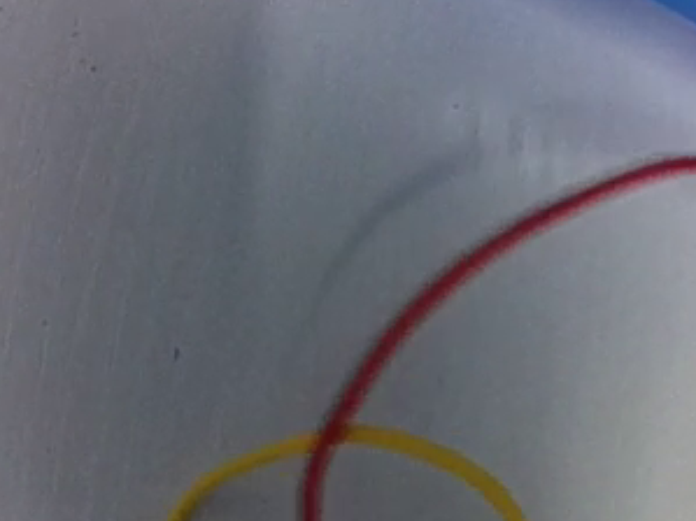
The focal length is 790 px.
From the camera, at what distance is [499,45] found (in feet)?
0.354

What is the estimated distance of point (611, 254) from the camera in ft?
0.346

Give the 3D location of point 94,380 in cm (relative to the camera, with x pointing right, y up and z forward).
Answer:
(-3.1, -1.4, 9.2)

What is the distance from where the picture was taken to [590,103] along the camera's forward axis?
109mm

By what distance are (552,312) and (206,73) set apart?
0.055 m

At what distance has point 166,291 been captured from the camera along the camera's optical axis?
0.095 metres

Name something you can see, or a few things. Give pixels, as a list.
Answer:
- red cable [611,187]

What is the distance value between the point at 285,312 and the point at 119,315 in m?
0.020

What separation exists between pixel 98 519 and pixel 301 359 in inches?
1.26

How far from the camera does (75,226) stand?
3.74 inches

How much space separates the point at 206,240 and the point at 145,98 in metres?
0.020

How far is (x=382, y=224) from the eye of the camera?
0.101m

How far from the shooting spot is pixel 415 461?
0.097 meters

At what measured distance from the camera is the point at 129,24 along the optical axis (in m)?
0.100

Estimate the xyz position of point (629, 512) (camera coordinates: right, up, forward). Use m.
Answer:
(0.039, -0.034, 0.100)
